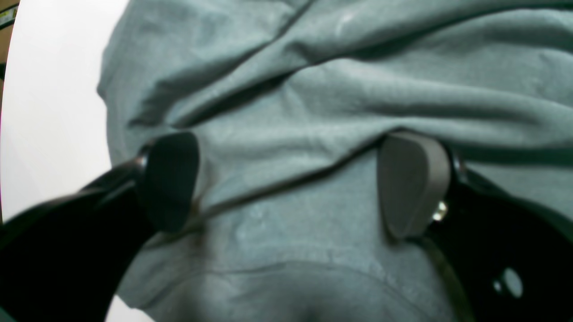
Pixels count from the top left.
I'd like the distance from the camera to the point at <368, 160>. Approximately 9.7 cm.
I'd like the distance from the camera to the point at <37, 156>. Approximately 17.9 cm.
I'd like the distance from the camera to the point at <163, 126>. Approximately 12.0 cm.
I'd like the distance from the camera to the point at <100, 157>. Approximately 16.0 cm.
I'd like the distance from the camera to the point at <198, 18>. Approximately 11.4 cm.
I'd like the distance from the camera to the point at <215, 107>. Approximately 11.5 cm.
